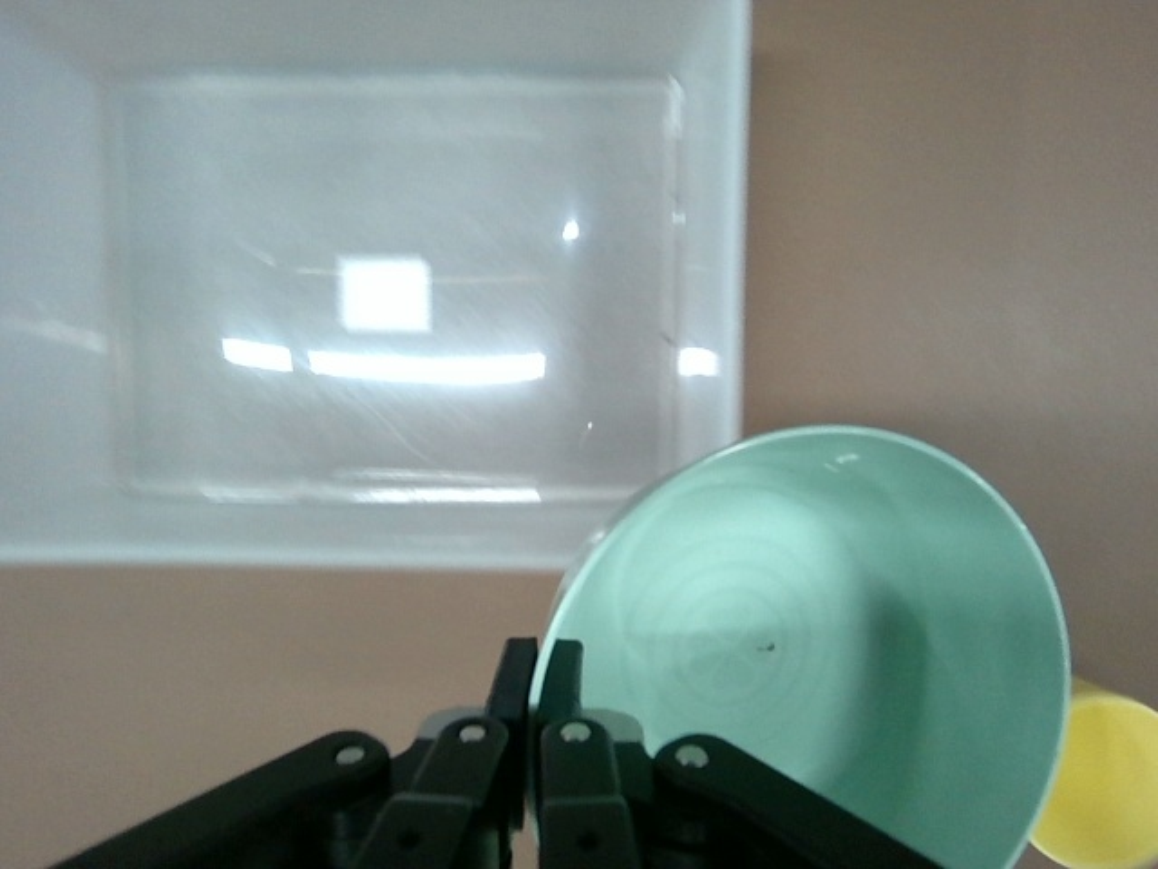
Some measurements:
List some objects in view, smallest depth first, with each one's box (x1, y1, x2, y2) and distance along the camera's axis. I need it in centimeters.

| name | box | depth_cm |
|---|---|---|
| yellow cup | [1031, 679, 1158, 869] | 31.0 |
| clear plastic bin | [0, 0, 749, 568] | 35.8 |

